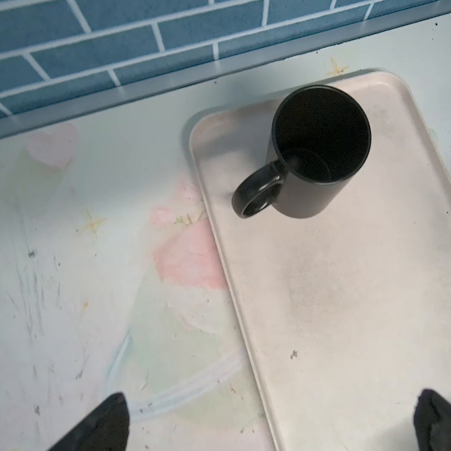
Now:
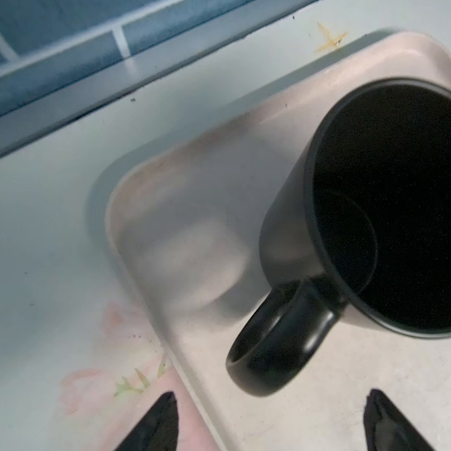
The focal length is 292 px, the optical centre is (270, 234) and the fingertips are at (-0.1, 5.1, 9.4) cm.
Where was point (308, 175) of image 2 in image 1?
[274, 126]
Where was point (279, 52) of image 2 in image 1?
[301, 71]
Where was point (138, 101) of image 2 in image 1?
[217, 83]
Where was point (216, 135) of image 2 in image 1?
[253, 108]
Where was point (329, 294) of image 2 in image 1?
[280, 168]
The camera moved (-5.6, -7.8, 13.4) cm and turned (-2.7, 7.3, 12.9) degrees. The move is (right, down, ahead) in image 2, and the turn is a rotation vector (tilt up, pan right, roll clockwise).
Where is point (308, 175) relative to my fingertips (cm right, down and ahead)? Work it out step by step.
Match in image 1: (274, 126)
Lens distortion: small
Corrected for the turn = (274, 126) rotated by (2.7, -7.3, -12.9) degrees = (210, 115)
Shift in x = 210 − 308 = -98 px
Pixels from centre = 210 − 270 = -60 px
Depth = (focal length × move right − pixels from centre × move ahead) / shift = (292 × (-5.6) − (-60) × 13.4) / (-98) = (-1635.2 − (-804)) / (-98) = -831.2 / (-98) = 8.5 cm
Right of the camera = (x − centre x) × depth / focal length = (308 − 270) × 8.5 / 292 = 1.1 cm
Down from the camera = (y − centre y) × depth / focal length = (175 − 234) × 8.5 / 292 = -1.7 cm
From the fingertips = (right, down, depth) − fingertips = (1.1, -1.7, 8.5) − (-0.1, 5.1, 9.4) = (1.2, -6.8, -0.9) cm
Would the fingertips close on that exact spot? no
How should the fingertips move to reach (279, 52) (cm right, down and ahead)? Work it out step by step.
Match in image 1: (301, 71)
Lens distortion: small, but non-square pixels can throw off triangulation
Depth by eye ≈ 21.7 cm
Right of the camera ≈ 0.7 cm
Down from the camera ≈ -12.7 cm
From the fingertips = (right, down, depth) − fingertips = (0.7, -12.7, 21.7) − (-0.1, 5.1, 9.4) = (0.8, -17.8, 12.3) cm
Would the fingertips close on that exact spot? no
